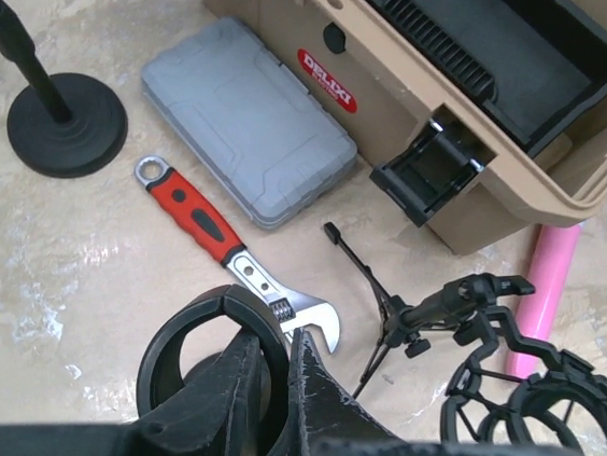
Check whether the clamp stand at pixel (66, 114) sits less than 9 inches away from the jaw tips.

No

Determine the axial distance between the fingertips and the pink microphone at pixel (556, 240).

Around 22.9 centimetres to go.

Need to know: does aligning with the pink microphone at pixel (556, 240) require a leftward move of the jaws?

No

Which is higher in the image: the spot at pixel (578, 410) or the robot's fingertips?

In the image, the robot's fingertips appear higher than the spot at pixel (578, 410).

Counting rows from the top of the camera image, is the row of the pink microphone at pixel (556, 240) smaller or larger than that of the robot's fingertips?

The row number is smaller for the pink microphone at pixel (556, 240).

